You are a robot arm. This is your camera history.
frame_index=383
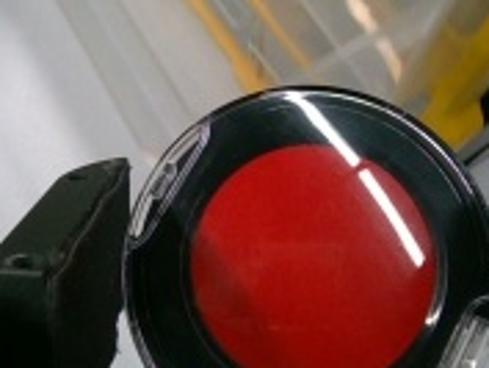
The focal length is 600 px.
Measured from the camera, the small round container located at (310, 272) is 3.2 inches away.
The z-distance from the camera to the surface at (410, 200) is 3.3 inches.
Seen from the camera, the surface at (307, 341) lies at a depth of 3.2 inches.
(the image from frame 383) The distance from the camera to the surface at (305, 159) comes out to 3.4 inches.
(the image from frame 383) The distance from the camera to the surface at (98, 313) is 3.1 inches.
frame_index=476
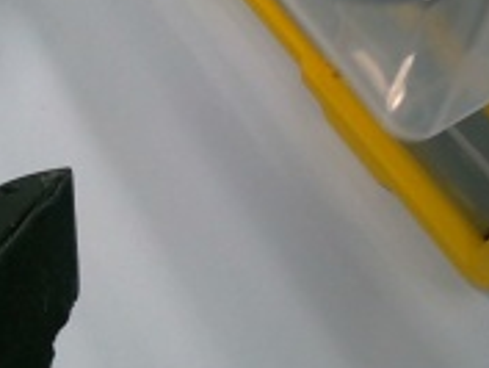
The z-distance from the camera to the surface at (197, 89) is 14.1 inches.
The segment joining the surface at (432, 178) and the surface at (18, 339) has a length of 10.1 inches.
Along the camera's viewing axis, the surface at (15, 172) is 13.4 inches out.
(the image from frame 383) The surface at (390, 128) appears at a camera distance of 3.4 inches.
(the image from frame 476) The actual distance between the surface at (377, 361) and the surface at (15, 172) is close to 8.7 inches.
